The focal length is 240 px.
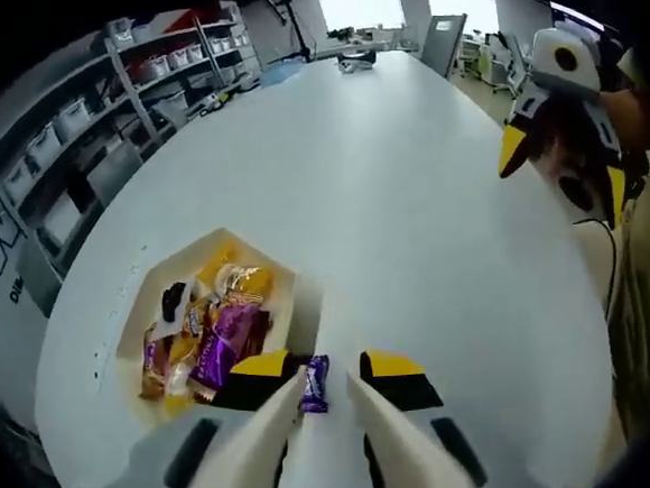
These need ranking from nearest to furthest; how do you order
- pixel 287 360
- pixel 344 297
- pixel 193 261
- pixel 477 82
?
pixel 287 360, pixel 344 297, pixel 193 261, pixel 477 82

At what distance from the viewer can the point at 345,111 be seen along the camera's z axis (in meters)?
0.431

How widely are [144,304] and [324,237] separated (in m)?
0.208

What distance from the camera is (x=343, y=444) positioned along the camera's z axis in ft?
0.359

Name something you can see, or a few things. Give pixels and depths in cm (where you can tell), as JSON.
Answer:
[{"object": "white table", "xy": [408, 204], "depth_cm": 22.4}, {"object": "small purple-wrapped candy", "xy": [315, 381], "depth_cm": 13.4}, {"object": "shallow cardboard tray", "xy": [296, 305]}]

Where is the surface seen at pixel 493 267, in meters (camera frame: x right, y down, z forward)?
(0.139, 0.019, 0.158)

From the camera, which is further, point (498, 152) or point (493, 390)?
point (498, 152)

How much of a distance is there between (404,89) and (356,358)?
0.600m

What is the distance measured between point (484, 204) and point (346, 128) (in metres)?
0.264

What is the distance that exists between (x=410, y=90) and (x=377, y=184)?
0.408 m

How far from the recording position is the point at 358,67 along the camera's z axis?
2.382 feet

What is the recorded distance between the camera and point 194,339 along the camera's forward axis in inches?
5.93

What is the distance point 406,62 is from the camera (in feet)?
2.519

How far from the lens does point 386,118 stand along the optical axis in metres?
0.370

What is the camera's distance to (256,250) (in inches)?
7.42

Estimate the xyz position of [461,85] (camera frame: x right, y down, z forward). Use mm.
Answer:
(2064, -2407, 2545)

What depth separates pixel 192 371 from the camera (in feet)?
0.423

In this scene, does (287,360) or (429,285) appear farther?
(429,285)
